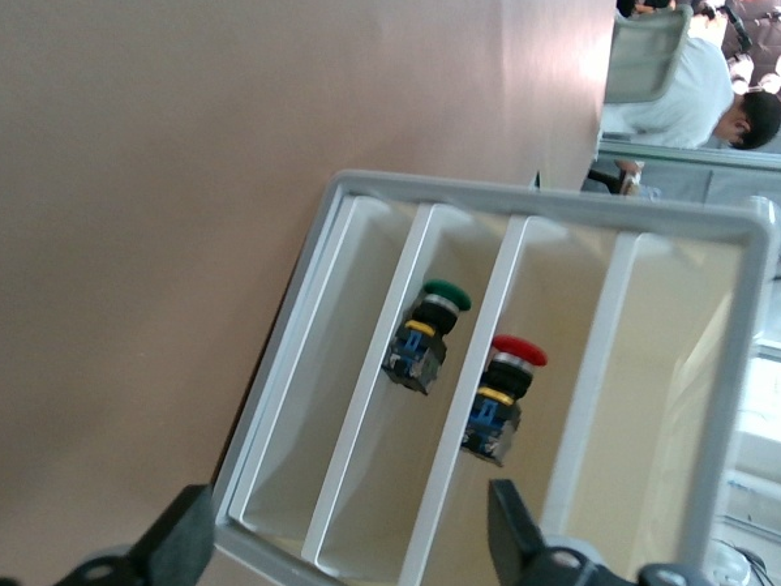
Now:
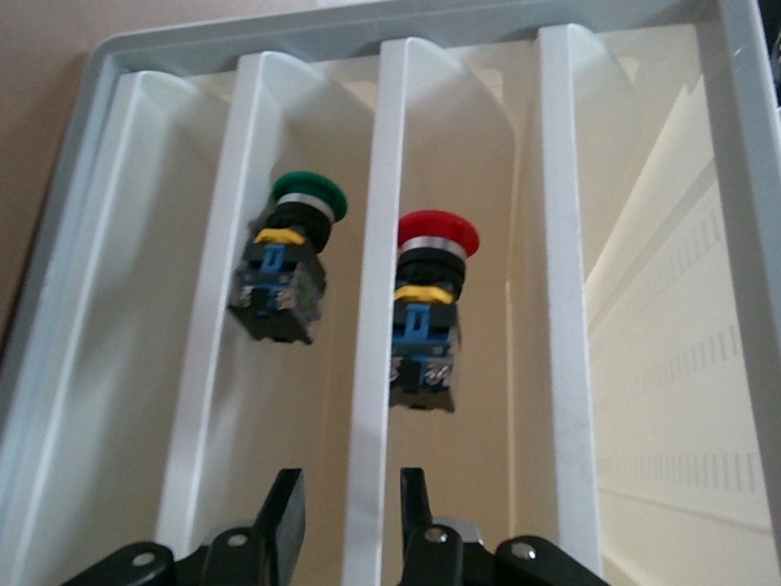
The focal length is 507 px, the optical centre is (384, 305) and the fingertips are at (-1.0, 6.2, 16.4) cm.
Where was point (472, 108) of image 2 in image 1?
[573, 256]
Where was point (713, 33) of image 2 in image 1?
[745, 263]
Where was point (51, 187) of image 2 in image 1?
[296, 268]
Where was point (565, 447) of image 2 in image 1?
[547, 515]
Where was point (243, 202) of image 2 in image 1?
[404, 297]
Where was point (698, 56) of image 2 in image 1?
[737, 273]
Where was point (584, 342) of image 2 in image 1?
[576, 461]
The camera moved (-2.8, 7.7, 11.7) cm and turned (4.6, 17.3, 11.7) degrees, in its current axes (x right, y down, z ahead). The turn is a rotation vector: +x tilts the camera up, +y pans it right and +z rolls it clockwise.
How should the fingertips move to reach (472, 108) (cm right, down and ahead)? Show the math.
Match in image 1: (573, 256)
Lens distortion: small
Corrected for the turn = (573, 256) rotated by (-4.6, -17.3, -11.7) degrees = (403, 279)
Parallax in y = 279 − 108 = 171 px
Pixels from centre = 279 − 305 = -26 px
Depth = (focal length × move down − pixels from centre × move ahead) ÷ parallax = (507 × 7.7 − (-26) × 11.7) ÷ 171 = (3903.9 − (-304.2)) ÷ 171 = 4208.1 ÷ 171 = 24.6 cm
Right of the camera = (x − centre x) × depth ÷ focal length = (472 − 384) × 24.6 ÷ 507 = 4.3 cm
Down from the camera = (y − centre y) × depth ÷ focal length = (108 − 305) × 24.6 ÷ 507 = -9.6 cm
Offset = (right, down, depth) − fingertips = (4.3, -9.6, 24.6) − (-1.0, 6.2, 16.4) = (5.3, -15.8, 8.2) cm
Between the fingers? no
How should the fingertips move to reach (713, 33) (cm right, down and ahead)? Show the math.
Match in image 1: (745, 263)
Lens distortion: small
Corrected for the turn = (745, 263) rotated by (-4.6, -17.3, -11.7) degrees = (540, 259)
Parallax in y = 259 − 33 = 226 px
Pixels from centre = 259 − 305 = -46 px
Depth = (focal length × move down − pixels from centre × move ahead) ÷ parallax = (507 × 7.7 − (-46) × 11.7) ÷ 226 = (3903.9 − (-538.2)) ÷ 226 = 4442.1 ÷ 226 = 19.7 cm
Right of the camera ≈ 13.0 cm
Down from the camera ≈ -10.8 cm
Offset = (right, down, depth) − fingertips = (13.0, -10.8, 19.7) − (-1.0, 6.2, 16.4) = (14.0, -17.0, 3.3) cm
Between the fingers? no
